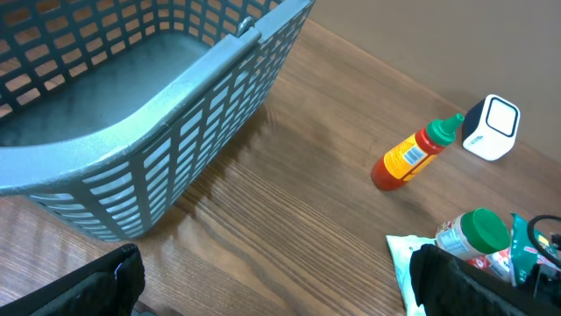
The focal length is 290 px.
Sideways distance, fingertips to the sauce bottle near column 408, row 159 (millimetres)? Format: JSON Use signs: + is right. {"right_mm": 199}
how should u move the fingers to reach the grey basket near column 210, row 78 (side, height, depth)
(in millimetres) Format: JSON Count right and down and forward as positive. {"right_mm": -38, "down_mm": -43, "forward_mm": 88}
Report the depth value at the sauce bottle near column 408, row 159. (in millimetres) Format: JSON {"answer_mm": 447}
